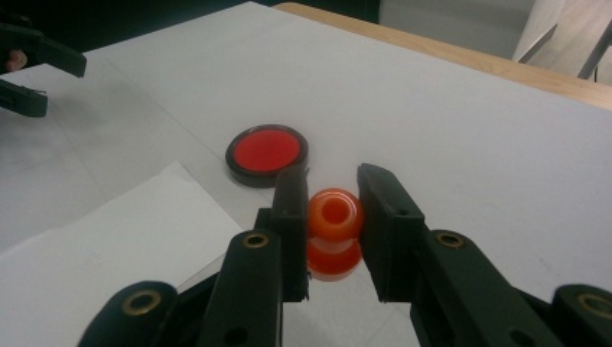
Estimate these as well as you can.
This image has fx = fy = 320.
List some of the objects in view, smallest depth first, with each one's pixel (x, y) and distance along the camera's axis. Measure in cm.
1. white paper sheet: [168, 229], 22.4 cm
2. red and black button: [254, 158], 25.7 cm

